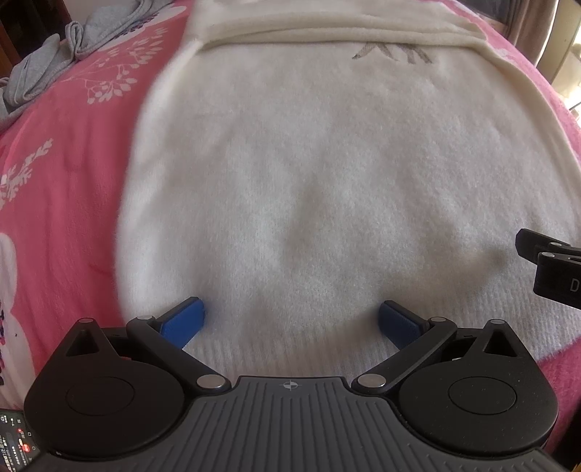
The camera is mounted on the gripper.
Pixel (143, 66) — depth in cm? Roughly 24.9 centimeters.
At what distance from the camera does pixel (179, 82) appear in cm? Its depth is about 20.8 centimeters.
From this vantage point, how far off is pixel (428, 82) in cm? I'd estimate 20.5 centimeters.
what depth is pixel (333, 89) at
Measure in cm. Around 20.2 centimeters.
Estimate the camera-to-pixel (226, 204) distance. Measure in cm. Around 16.3 centimeters.
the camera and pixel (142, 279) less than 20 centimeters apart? yes
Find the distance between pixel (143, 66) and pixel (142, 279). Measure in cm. ~27.7 centimeters
